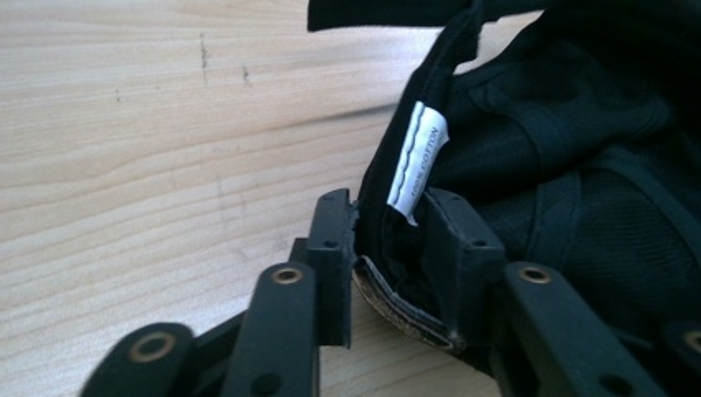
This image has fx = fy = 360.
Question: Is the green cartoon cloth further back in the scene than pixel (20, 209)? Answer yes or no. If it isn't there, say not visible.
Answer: not visible

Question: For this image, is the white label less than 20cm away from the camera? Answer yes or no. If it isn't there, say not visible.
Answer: Yes

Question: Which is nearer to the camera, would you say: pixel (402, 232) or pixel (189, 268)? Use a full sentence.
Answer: Pixel (402, 232) and pixel (189, 268) differ in depth, and the closer of them is pixel (402, 232).

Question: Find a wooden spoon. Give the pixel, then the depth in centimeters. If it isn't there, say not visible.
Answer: not visible

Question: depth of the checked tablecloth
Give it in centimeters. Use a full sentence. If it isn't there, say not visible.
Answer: not visible

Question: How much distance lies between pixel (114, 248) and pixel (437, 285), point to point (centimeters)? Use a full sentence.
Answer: In the real scene, pixel (114, 248) and pixel (437, 285) are separated by 12.1cm, point to point.

